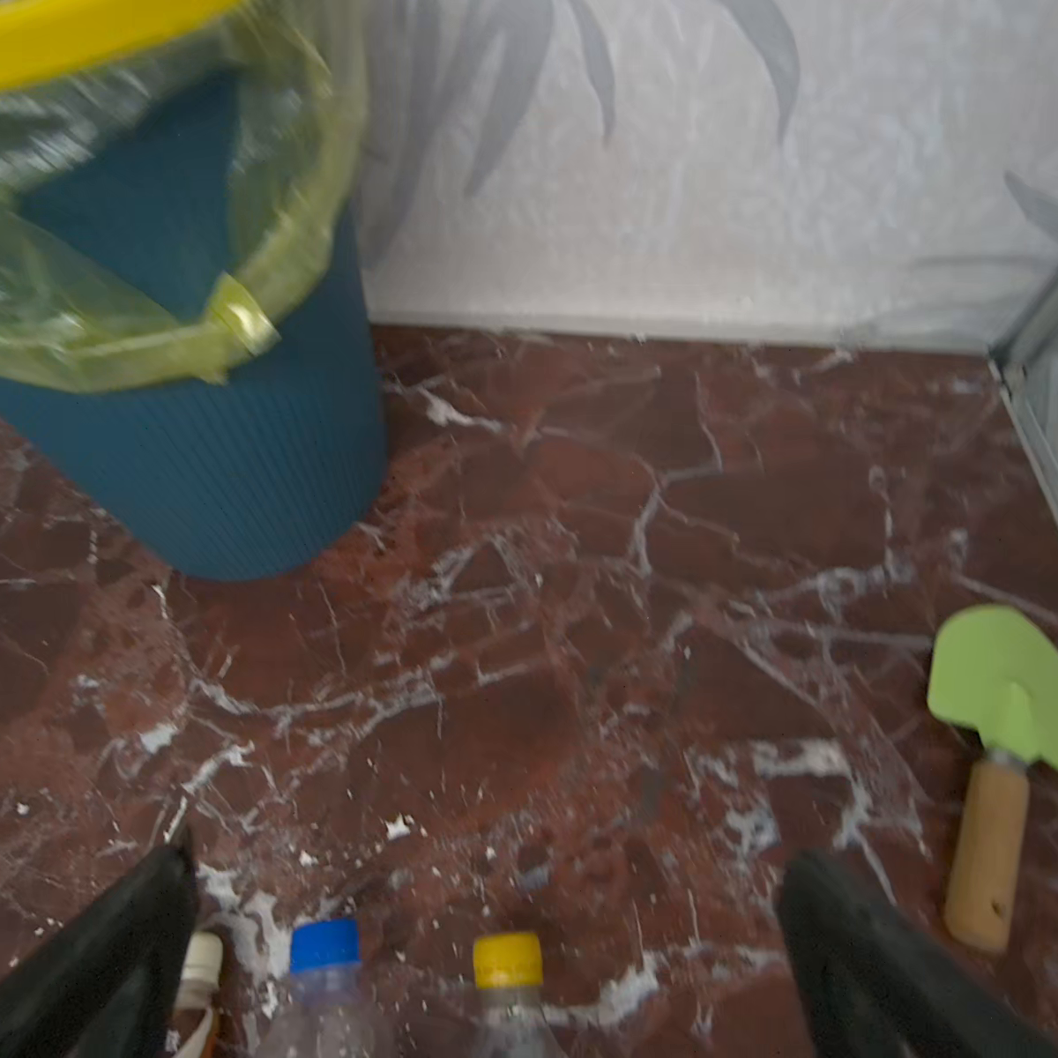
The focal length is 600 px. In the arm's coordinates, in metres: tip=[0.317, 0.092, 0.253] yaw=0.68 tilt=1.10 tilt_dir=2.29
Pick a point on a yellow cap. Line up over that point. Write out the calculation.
Yellow cap: pixel (504, 953)
Going straight down, the gripper lands at: (509, 953)
Gap right in the image ≈ -0.002 m
Gap up in the image ≈ 0.000 m
Image right, in the arm's axes = (cos(yaw), sin(yaw)) = (cos(0.68), sin(0.68)) = (0.778, 0.629)
Image up, in the arm's axes = (-sin(yaw), cos(yaw)) = (-0.629, 0.778)
Move = gap right × image right + gap up × image up = -0.002 × (0.778, 0.629) + 0.000 × (-0.629, 0.778) = (-0.002, -0.001) m
Goal = tip + move = (0.317, 0.092) + (-0.002, -0.001) = (0.315, 0.091) m
Length of the move = √((-0.002)² + (-0.001)²) = 0.002 m
Lined up to begin with (within 0.02 m)? 0.002 < 0.02, so yes
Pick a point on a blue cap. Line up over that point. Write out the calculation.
Blue cap: pixel (322, 942)
Going straight down, the gripper lands at: (509, 953)
Gap right in the image ≈ -0.082 m
Gap up in the image ≈ 0.005 m
Image right, in the arm's axes = (cos(yaw), sin(yaw)) = (cos(0.68), sin(0.68)) = (0.778, 0.629)
Image up, in the arm's axes = (-sin(yaw), cos(yaw)) = (-0.629, 0.778)
Move = gap right × image right + gap up × image up = -0.082 × (0.778, 0.629) + 0.005 × (-0.629, 0.778) = (-0.067, -0.048) m
Goal = tip + move = (0.317, 0.092) + (-0.067, -0.048) = (0.250, 0.044) m
Length of the move = √((-0.067)² + (-0.048)²) = 0.082 m
Lined up to begin with (within 0.02 m)? 0.082 ≥ 0.02, so no
